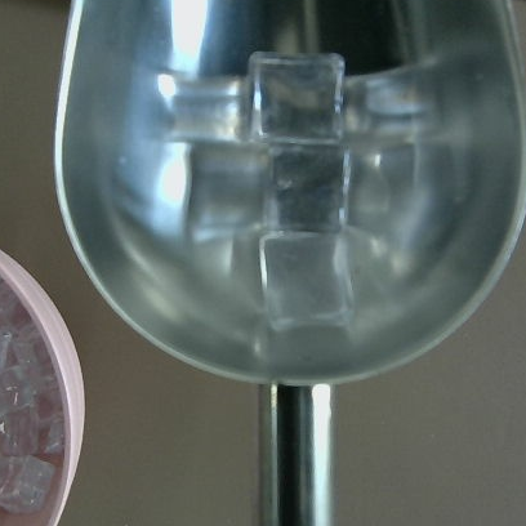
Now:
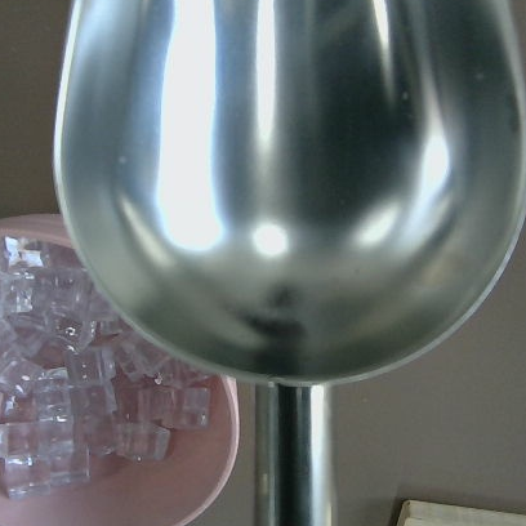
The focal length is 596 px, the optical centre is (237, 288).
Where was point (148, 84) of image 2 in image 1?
out of view
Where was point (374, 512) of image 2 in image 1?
out of view
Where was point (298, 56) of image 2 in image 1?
out of view
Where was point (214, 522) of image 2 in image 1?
out of view
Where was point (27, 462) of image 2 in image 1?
out of view
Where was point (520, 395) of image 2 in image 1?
out of view
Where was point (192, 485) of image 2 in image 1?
out of view
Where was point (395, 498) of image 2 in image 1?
out of view
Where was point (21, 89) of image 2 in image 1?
out of view
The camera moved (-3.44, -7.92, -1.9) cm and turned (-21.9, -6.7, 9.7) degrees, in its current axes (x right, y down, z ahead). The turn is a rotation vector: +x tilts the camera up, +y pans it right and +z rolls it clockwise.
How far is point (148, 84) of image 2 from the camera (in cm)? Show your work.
In image 1: out of view, so can't triangulate
Depth ≈ 13.3 cm
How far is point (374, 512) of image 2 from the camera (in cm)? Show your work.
In image 1: out of view, so can't triangulate
Depth ≈ 43.0 cm
